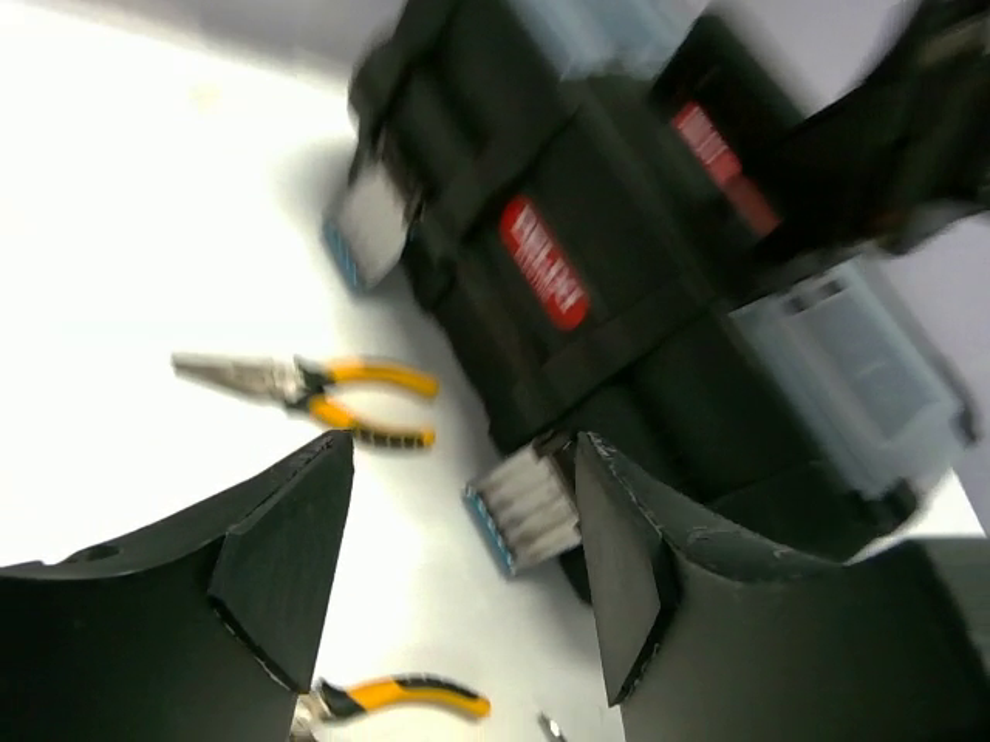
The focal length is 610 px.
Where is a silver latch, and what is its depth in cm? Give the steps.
Pixel: (526, 518)
Edges: (506, 460), (555, 556)
Apparent span = sqrt((555 - 506)^2 + (556 - 460)^2) = 108 px
Real span: about 6.5 cm
Distance = focal length * real span / apparent span = 610 * 6.5 / 108 = 36.7 cm
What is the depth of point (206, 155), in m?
0.438
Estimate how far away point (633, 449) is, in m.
0.316
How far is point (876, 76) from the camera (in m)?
0.225
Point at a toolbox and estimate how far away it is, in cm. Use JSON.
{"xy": [619, 294], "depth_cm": 31.0}
